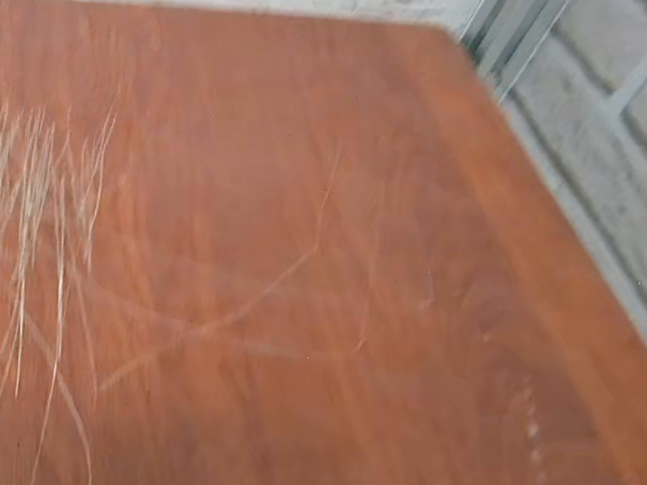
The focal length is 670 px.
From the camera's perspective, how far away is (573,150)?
46.8 centimetres

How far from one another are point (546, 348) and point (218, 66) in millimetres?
211

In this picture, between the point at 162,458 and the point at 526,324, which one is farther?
the point at 526,324

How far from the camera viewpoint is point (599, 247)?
0.439 meters

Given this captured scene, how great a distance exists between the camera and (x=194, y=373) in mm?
262

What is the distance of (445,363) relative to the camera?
31.6cm

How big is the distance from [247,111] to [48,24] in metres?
0.128

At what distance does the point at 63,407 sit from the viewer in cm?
22.9

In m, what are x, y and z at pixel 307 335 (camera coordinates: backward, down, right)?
(-0.297, 0.036, -0.009)

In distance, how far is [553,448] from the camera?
12.18 inches

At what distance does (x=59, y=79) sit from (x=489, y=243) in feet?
0.755

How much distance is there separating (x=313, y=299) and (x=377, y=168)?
100 millimetres

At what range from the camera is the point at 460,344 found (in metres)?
0.327

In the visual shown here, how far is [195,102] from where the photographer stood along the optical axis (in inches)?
14.66

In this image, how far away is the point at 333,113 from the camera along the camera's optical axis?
404 millimetres

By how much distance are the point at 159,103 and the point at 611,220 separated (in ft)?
0.806

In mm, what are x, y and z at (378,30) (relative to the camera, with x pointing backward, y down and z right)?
(-477, -127, 28)

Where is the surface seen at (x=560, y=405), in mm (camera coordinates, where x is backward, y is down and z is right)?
(-326, 62, 87)

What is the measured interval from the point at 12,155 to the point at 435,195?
215 mm
